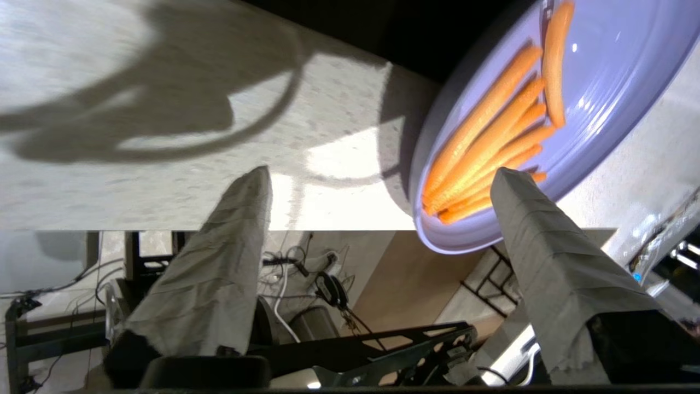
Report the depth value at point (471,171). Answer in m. 0.213 m
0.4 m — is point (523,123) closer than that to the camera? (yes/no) yes
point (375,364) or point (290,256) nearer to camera point (375,364)
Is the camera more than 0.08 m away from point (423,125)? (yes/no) yes
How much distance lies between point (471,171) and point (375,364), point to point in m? 0.334 m
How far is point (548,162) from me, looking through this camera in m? 0.269 m
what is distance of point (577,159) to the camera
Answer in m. 0.274 m
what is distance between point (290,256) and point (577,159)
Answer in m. 1.290 m
